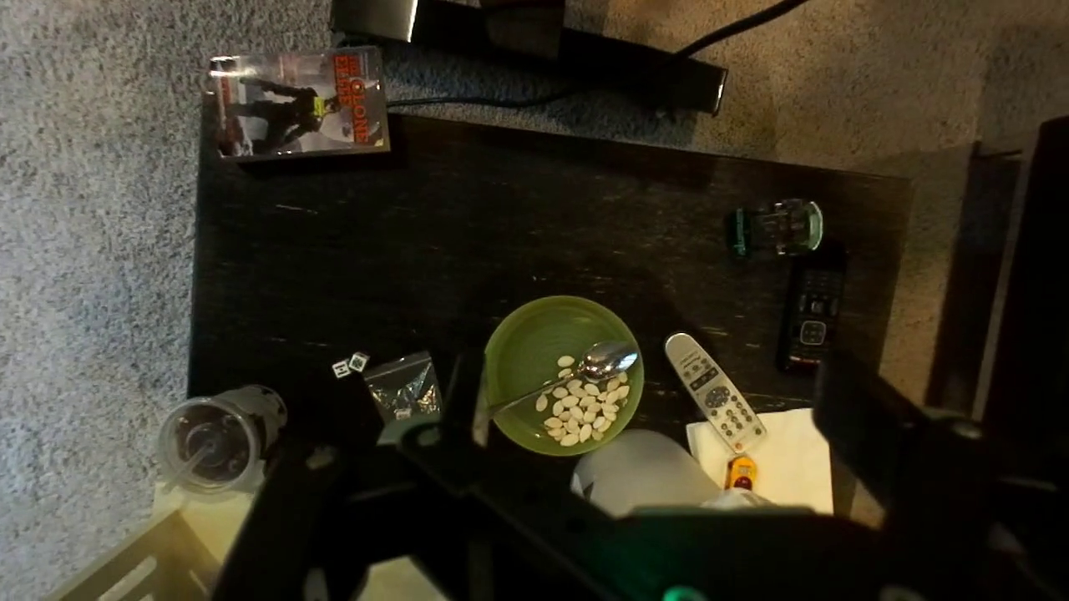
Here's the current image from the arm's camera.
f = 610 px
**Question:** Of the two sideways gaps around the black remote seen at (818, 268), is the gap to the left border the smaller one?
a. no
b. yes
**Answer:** a.

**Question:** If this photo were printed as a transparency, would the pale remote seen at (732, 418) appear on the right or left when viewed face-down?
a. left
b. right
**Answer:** a.

